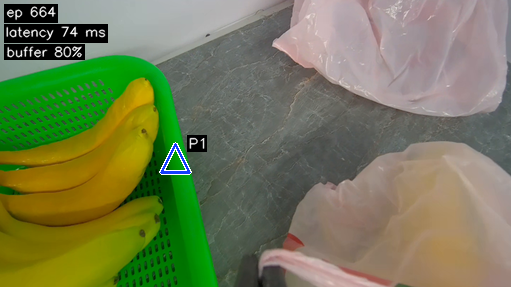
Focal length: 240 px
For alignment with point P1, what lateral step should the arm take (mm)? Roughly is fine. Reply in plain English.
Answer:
Close to 66 mm left.
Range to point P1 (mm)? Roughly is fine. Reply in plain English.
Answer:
About 207 mm from the camera.
